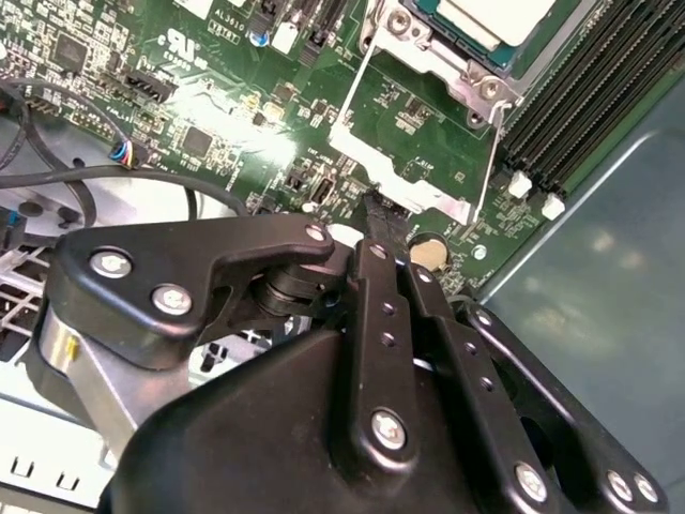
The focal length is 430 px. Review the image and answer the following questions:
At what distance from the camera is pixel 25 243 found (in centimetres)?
19.9

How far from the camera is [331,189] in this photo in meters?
0.19

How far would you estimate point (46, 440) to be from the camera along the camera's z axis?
0.558 ft

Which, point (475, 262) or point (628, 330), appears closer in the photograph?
point (628, 330)

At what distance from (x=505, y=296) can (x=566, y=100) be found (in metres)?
0.10

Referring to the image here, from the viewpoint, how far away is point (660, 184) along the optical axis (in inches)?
6.50

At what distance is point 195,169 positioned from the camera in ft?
0.65

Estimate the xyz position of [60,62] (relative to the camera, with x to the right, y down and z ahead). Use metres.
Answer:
(-0.115, -0.079, 0.173)

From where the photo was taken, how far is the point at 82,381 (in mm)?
70

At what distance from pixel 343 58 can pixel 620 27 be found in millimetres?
110

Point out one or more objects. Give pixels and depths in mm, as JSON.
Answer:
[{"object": "cpu cover", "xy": [411, 38], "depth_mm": 165}]

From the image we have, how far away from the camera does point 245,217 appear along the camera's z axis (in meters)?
0.11

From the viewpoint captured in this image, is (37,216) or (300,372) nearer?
(300,372)

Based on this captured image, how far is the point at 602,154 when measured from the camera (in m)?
0.19

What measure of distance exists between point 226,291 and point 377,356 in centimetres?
4.0

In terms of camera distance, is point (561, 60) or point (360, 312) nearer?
point (360, 312)

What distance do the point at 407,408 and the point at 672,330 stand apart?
12.4 cm

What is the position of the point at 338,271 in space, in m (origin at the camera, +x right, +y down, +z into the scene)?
(-0.001, 0.005, 0.119)
